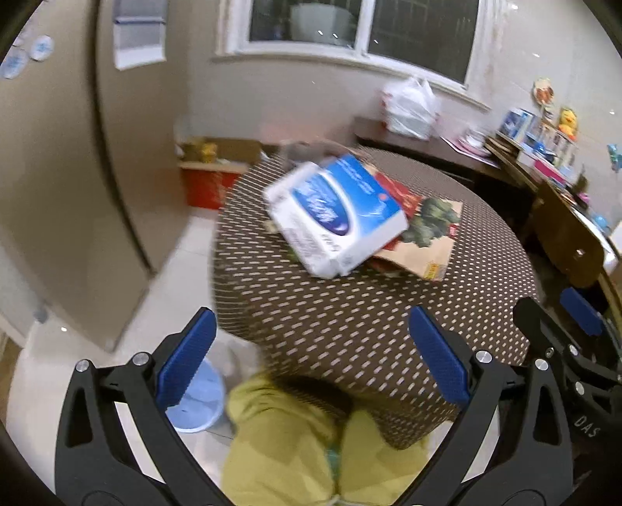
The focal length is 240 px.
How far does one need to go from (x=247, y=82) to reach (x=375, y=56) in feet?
2.362

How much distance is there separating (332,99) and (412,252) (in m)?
1.145

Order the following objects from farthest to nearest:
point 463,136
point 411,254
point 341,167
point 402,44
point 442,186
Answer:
point 463,136
point 402,44
point 442,186
point 341,167
point 411,254

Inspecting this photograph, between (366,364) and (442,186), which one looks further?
(442,186)

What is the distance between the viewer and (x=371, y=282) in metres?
0.261

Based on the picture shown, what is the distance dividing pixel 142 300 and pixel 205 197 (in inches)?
28.39

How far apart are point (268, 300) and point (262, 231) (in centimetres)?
10.2

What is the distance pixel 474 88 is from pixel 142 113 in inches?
65.90

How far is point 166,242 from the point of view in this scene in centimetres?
105.4

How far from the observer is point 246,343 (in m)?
0.858

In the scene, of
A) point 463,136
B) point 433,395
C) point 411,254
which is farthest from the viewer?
point 463,136

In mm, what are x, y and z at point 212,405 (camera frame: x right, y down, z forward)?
(-334, 544, 612)

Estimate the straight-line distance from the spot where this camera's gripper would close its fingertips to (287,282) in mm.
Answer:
118

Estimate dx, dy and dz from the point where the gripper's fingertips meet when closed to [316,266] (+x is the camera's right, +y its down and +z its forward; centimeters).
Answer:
(0.4, -0.9, 12.5)

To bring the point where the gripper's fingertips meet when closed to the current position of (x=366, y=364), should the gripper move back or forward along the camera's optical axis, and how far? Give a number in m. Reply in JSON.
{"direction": "forward", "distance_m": 0.060}

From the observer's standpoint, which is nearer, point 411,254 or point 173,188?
point 411,254

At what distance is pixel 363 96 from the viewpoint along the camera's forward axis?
1.082 meters

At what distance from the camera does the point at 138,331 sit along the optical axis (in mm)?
780

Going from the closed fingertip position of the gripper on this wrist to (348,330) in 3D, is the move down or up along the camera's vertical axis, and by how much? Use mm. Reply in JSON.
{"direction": "down", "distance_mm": 49}

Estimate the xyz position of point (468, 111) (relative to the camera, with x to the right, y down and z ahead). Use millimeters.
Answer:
(889, -740, 1006)

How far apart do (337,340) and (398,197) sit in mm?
204

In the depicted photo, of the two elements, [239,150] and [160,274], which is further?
[239,150]

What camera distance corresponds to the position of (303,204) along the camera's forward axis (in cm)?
28.4

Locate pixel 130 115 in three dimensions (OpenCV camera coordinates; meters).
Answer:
(-0.653, -0.455, 0.587)

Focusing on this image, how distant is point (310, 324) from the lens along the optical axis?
0.703 feet

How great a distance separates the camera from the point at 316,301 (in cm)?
23.5

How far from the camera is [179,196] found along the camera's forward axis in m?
1.110
